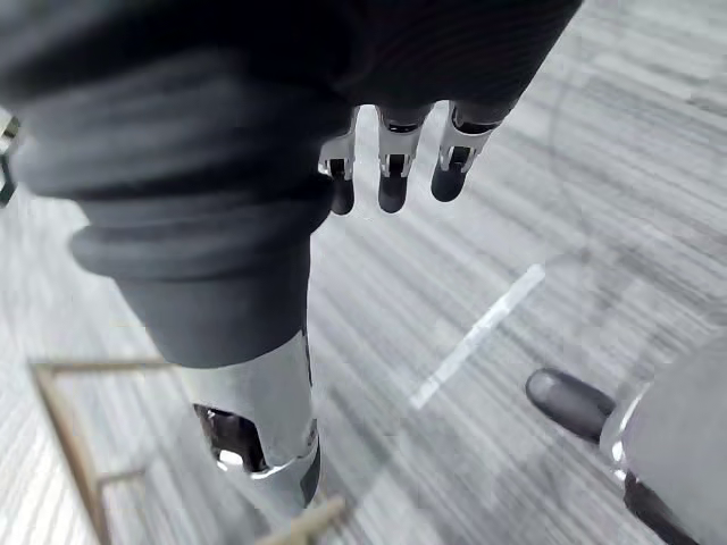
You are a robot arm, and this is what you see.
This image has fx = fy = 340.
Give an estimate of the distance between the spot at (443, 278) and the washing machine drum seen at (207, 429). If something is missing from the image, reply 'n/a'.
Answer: n/a
Find the distance between the spot at (500, 186) and the thin white strip seen at (477, 334). If something is missing from the image, reply 'n/a'.
Answer: Close to 27.2 cm.
